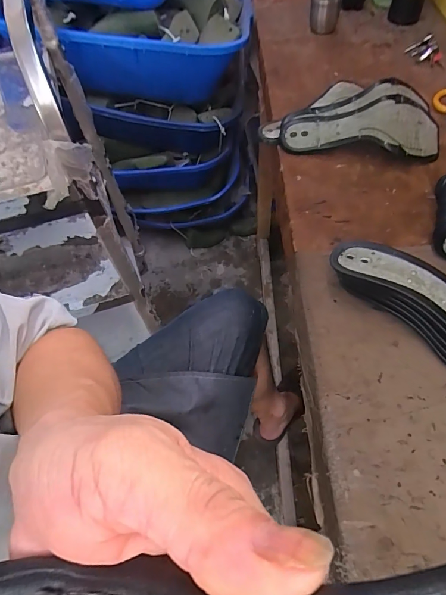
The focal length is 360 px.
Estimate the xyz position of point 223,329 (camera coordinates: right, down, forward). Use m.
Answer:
(0.003, 0.050, 0.523)

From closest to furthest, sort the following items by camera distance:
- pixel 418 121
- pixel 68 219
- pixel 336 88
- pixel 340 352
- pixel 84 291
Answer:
pixel 340 352 → pixel 418 121 → pixel 336 88 → pixel 84 291 → pixel 68 219

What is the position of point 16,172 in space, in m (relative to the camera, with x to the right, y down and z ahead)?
(-0.298, -0.179, 0.549)

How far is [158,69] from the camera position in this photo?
837mm

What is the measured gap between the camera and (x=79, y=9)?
86.7 cm

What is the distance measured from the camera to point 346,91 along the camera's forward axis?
1.852 feet

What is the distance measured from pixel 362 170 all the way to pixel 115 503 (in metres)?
0.567

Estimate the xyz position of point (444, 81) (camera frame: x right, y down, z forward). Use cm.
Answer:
(40.0, -38.2, 63.5)

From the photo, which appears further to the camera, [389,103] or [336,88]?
[336,88]

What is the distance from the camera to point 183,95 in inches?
36.66

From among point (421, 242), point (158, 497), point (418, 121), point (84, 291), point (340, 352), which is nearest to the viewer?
point (158, 497)

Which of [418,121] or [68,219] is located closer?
[418,121]

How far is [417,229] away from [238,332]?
0.286 meters

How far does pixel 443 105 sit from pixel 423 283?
1.462ft

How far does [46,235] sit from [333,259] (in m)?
0.705

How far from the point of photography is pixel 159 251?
54.22 inches

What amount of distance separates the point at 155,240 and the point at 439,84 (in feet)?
3.343

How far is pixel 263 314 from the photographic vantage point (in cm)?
57.4

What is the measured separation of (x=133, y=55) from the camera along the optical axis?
790 mm

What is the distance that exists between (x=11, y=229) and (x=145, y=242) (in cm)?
57.6

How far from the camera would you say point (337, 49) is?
2.374 ft

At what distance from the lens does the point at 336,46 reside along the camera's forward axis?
0.734 m
